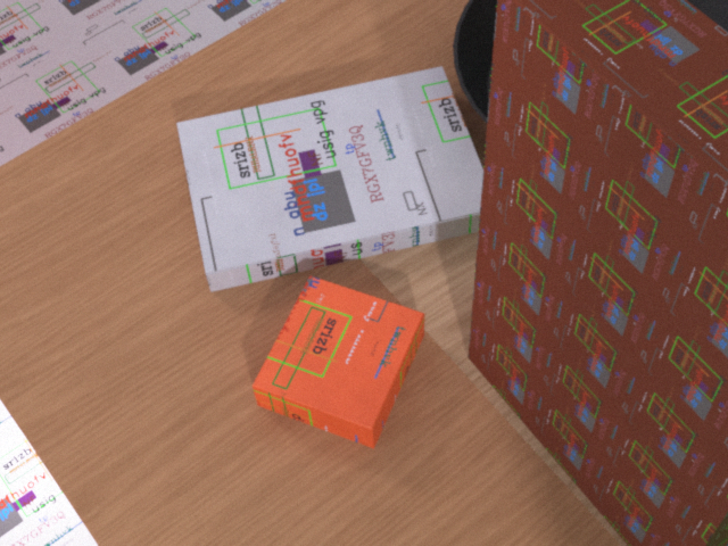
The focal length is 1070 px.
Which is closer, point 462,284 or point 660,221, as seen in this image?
point 660,221

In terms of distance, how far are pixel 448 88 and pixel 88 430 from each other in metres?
0.36

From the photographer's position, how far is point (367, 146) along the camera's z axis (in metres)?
0.77

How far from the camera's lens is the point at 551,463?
2.130ft

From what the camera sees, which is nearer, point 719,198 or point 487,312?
point 719,198

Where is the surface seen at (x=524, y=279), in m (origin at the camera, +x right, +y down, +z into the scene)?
(0.083, 0.003, 0.554)

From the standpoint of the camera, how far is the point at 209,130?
2.559ft

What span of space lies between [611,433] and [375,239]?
23.0 centimetres

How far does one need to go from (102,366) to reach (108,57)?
1302 mm

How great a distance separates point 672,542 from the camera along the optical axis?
562 millimetres

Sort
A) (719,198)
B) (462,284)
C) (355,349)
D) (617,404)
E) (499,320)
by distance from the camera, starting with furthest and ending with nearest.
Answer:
(462,284)
(355,349)
(499,320)
(617,404)
(719,198)

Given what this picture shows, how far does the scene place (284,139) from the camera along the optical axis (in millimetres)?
772

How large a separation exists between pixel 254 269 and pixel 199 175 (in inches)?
3.48

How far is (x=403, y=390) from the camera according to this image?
681 millimetres

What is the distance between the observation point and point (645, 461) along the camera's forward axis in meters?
0.54

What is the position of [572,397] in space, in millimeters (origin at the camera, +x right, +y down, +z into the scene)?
(112, 67, 579)

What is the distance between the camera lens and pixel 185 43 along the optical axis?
6.232 feet
